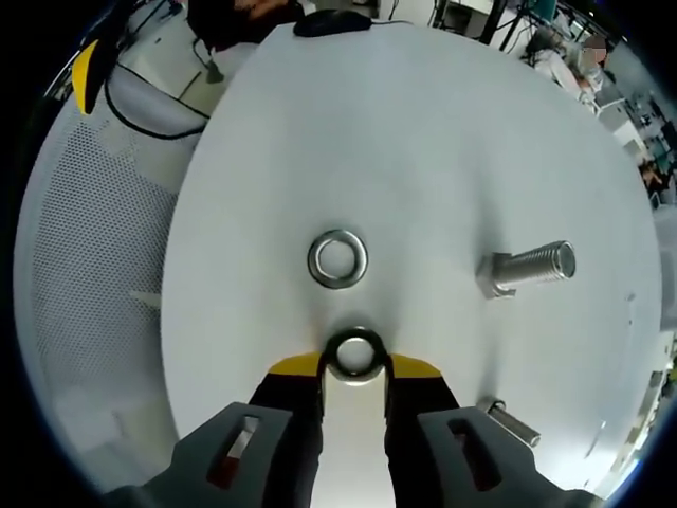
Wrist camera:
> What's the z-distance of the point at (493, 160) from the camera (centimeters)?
14.7
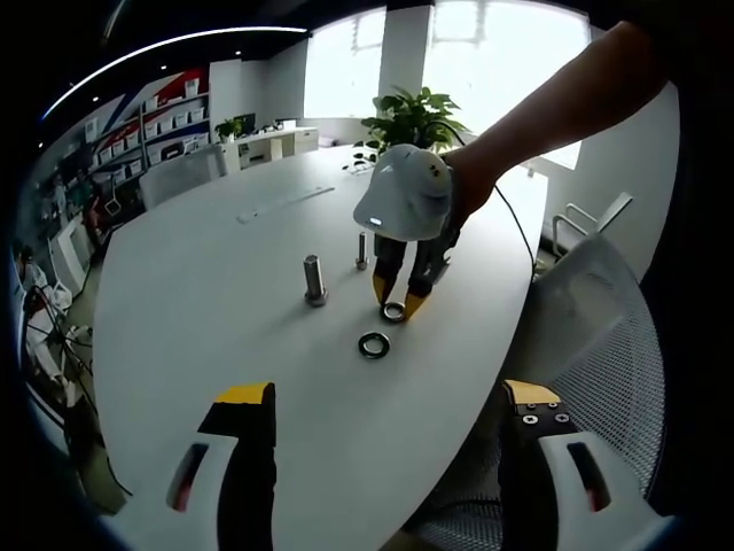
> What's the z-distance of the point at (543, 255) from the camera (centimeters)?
135.1
